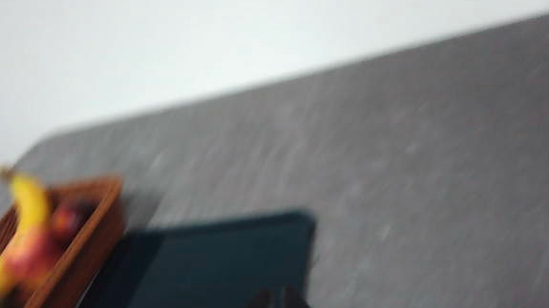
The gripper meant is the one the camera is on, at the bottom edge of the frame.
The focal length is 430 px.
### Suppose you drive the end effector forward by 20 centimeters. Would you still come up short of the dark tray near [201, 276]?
Yes.

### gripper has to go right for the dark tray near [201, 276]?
No.

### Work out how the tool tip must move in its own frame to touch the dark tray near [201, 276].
7.9 centimeters left, 17.4 centimeters down, 29.7 centimeters forward.

